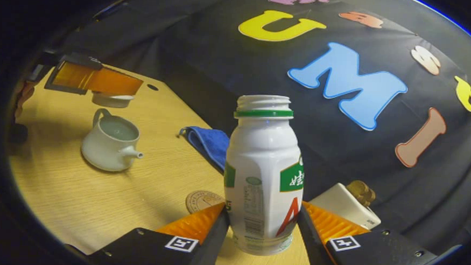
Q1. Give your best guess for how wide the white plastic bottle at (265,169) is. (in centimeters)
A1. 5.6 cm

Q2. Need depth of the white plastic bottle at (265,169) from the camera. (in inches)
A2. 3.9 in

